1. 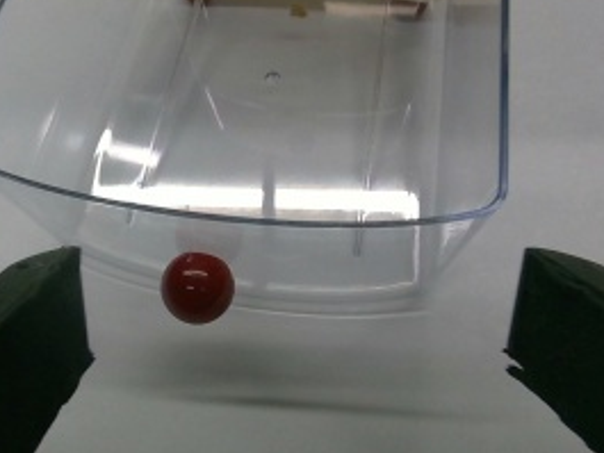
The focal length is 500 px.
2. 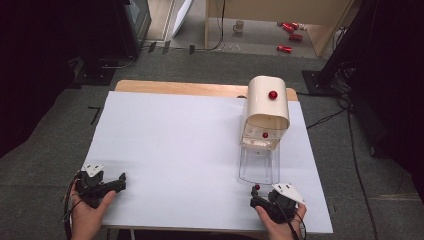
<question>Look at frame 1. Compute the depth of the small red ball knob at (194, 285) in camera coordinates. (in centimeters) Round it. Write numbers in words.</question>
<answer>eleven centimetres</answer>
